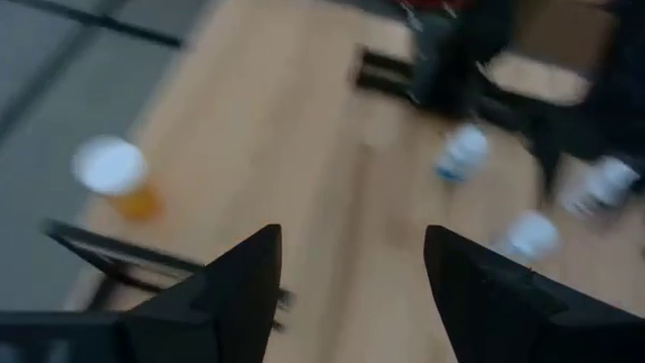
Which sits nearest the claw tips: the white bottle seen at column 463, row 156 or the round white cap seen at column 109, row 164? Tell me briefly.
closer: the round white cap
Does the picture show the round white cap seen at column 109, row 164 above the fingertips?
Yes.
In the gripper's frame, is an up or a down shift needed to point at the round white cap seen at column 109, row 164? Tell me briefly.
Move down.
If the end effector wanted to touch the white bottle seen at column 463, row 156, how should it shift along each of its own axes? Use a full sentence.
The gripper should go 18.1 cm to the right, 8.7 cm down and 39.9 cm forward.
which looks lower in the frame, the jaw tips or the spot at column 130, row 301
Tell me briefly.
The spot at column 130, row 301 is lower in the frame.
